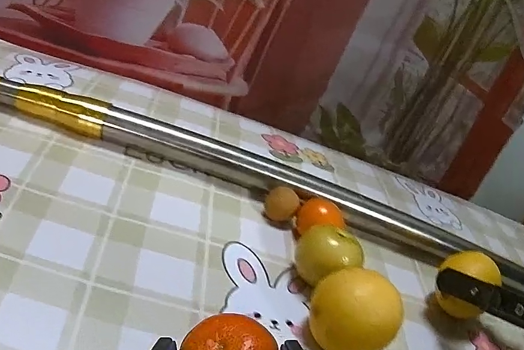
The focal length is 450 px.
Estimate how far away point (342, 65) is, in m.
0.639
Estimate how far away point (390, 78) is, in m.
0.652
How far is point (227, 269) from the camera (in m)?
0.292
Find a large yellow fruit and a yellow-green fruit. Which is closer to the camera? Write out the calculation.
Large yellow fruit: at (355, 317), depth ≈ 23.9 cm
Yellow-green fruit: at (325, 249), depth ≈ 28.5 cm
Comparison: 23.9 < 28.5
Answer: large yellow fruit
